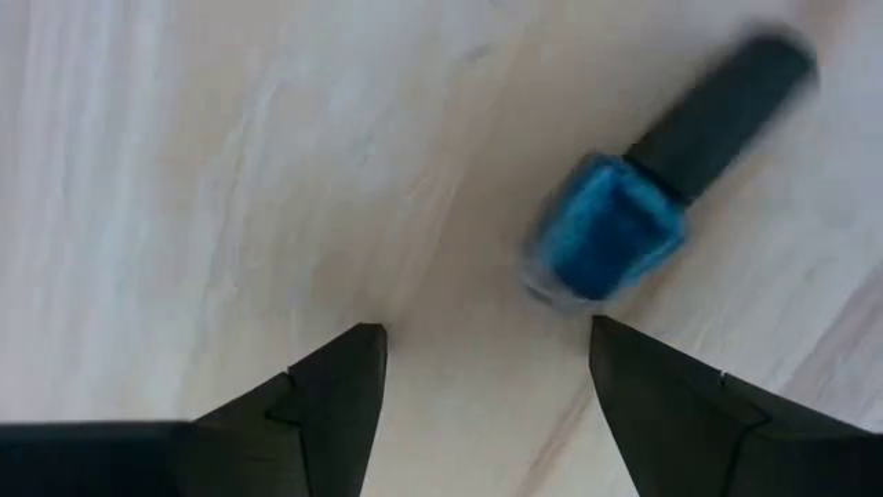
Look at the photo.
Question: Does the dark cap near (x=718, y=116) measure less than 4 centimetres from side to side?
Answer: Yes.

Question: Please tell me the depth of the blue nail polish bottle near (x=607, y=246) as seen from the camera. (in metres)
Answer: 0.091

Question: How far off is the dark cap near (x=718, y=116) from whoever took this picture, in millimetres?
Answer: 87

